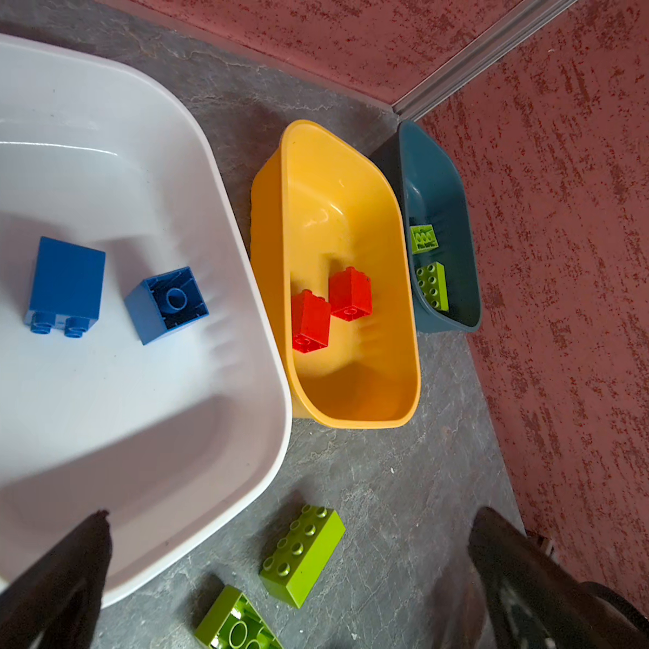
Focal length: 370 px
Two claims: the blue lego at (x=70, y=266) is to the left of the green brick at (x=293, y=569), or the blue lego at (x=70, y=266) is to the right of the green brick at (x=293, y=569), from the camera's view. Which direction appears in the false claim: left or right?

Right

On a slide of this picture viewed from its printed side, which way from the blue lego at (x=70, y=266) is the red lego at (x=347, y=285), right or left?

Right

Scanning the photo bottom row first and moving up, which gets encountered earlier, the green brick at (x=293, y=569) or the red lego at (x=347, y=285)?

The green brick

